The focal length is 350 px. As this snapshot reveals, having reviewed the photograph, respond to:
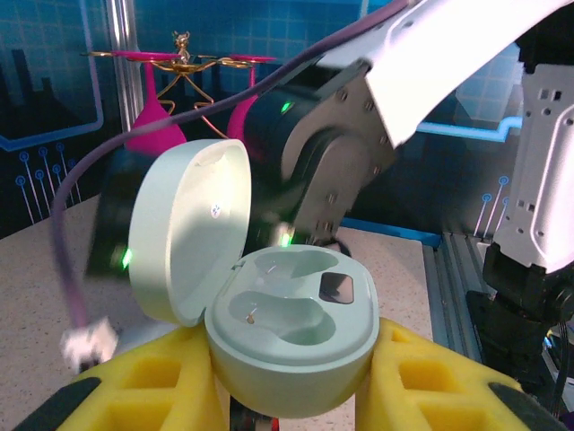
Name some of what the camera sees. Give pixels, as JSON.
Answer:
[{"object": "charging case", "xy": [291, 335]}]

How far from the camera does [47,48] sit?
61.5cm

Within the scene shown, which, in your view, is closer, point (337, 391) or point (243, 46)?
point (337, 391)

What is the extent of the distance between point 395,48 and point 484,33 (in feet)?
0.21

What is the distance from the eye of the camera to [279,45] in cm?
67.9

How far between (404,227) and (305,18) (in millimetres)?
461

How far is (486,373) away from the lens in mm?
63

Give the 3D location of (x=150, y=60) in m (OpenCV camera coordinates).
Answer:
(-0.150, -0.169, 0.379)

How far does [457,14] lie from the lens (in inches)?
7.22

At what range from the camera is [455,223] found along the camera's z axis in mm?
710

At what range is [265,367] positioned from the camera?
6.3 cm

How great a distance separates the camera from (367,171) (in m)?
0.18

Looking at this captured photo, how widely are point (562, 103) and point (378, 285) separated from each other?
34.3 cm

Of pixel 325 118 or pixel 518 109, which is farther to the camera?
pixel 518 109

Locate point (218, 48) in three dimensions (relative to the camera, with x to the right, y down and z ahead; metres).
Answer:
(-0.141, -0.344, 0.715)

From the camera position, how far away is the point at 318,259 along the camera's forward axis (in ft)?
0.34

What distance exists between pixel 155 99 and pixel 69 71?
385 millimetres

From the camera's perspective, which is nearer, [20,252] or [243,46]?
[20,252]
